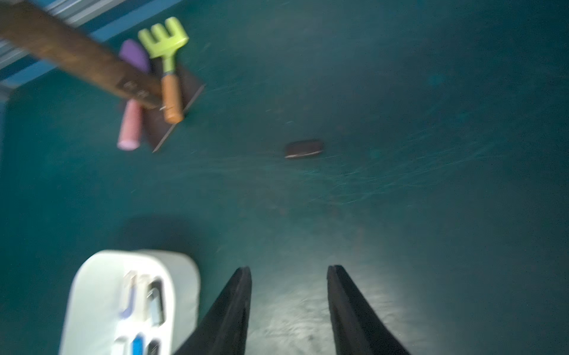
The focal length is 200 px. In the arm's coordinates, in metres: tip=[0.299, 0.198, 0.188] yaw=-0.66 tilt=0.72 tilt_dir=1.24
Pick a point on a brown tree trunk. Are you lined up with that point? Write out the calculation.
Brown tree trunk: pixel (76, 58)
Where the gripper would land if it went straight down: (321, 241)
Gap right in the image ≈ -0.285 m
Gap up in the image ≈ 0.207 m
Image right, in the arm's axes = (cos(yaw), sin(yaw)) = (cos(-0.66), sin(-0.66)) = (0.790, -0.613)
Image up, in the arm's axes = (-sin(yaw), cos(yaw)) = (0.613, 0.790)
Move = gap right × image right + gap up × image up = -0.285 × (0.790, -0.613) + 0.207 × (0.613, 0.790) = (-0.098, 0.338) m
Goal = tip + move = (0.299, 0.198) + (-0.098, 0.338) = (0.201, 0.536) m
Length of the move = √((-0.098)² + 0.338²) = 0.352 m
Lined up (within 0.02 m)? 0.352 ≥ 0.02, so no
